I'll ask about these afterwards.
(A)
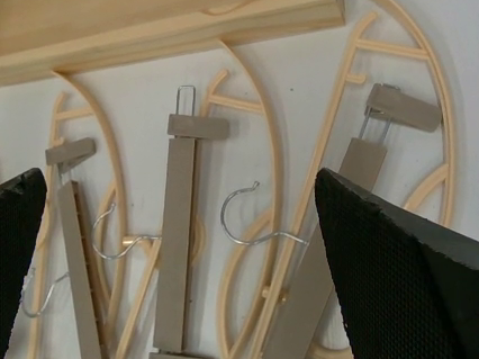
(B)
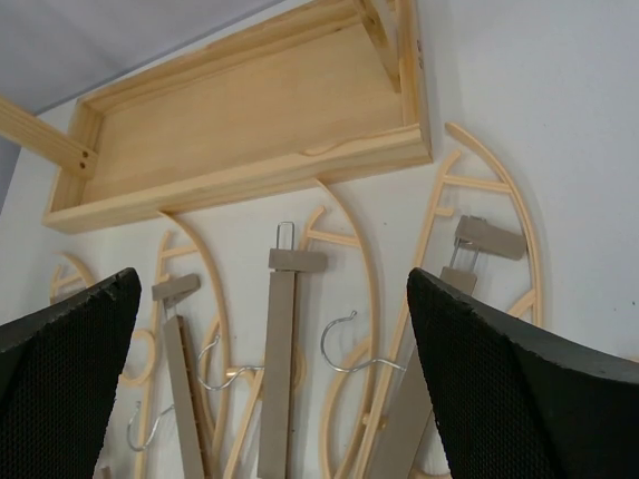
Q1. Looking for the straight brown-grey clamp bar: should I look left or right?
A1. left

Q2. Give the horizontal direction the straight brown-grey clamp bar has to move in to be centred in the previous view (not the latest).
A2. left

